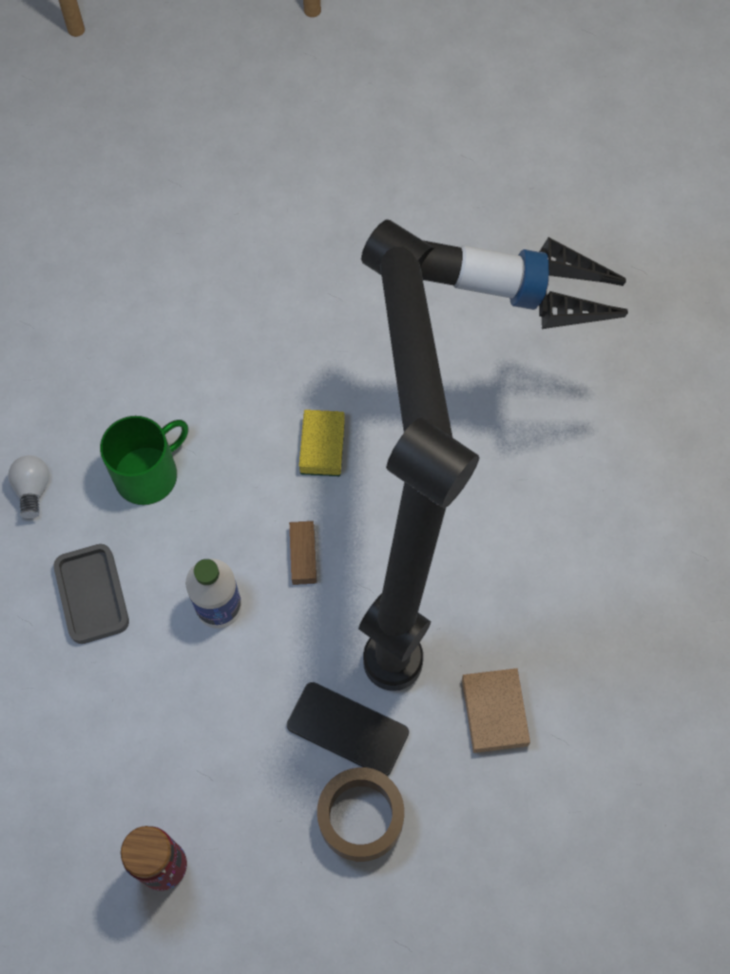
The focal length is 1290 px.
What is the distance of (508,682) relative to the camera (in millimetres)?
1620

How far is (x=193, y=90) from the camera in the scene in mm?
2017

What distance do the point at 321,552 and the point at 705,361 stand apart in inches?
24.03

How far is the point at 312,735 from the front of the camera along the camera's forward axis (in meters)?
1.61

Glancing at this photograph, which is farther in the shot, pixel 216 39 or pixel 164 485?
pixel 216 39

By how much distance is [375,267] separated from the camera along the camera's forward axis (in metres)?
1.46

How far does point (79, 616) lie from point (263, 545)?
0.26m

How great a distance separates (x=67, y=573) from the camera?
170.3 cm

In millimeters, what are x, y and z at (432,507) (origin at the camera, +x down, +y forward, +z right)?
(19, 1204, 63)

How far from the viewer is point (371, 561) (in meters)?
1.71

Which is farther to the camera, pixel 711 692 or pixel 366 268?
pixel 366 268

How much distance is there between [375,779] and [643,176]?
3.279 ft

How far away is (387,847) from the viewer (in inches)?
59.80

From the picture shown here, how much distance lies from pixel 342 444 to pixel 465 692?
381 mm

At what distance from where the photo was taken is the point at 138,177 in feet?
6.41

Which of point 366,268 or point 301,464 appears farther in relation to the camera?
point 366,268

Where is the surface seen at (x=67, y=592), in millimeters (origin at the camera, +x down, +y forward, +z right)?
(138, 1693, -391)
